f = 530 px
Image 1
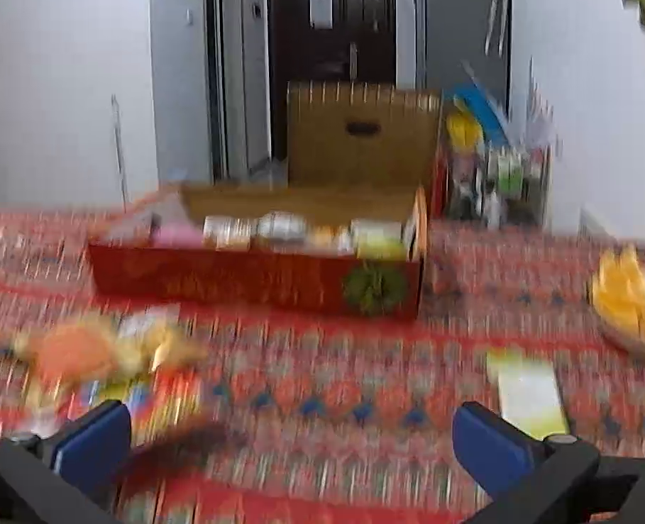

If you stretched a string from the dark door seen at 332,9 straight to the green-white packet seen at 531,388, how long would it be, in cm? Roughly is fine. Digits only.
474

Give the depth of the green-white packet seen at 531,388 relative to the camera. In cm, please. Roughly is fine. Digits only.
33

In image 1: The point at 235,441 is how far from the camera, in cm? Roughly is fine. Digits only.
32

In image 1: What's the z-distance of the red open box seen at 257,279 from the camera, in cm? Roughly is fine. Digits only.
47

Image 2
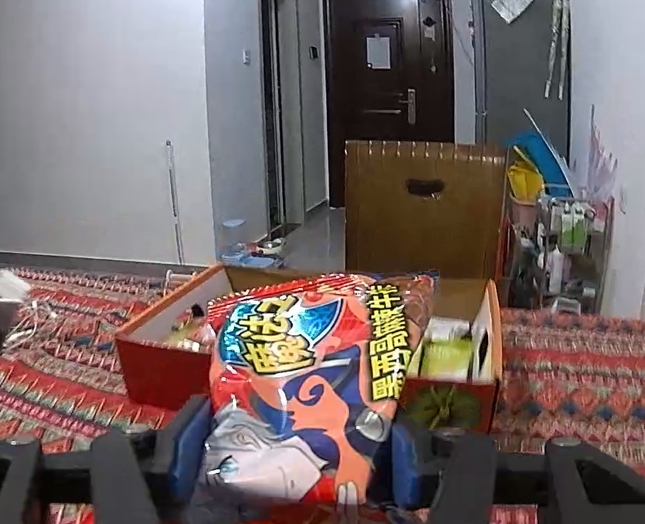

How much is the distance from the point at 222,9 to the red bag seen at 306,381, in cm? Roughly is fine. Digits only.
315

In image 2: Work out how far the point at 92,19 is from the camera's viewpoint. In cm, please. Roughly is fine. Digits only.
278

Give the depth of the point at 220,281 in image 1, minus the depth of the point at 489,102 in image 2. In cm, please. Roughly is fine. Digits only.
-233

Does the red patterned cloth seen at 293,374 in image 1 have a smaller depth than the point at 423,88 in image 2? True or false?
True.

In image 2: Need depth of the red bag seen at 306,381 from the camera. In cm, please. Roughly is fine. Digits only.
13

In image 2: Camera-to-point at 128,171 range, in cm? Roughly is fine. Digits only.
301

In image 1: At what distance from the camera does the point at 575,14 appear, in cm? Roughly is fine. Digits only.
150

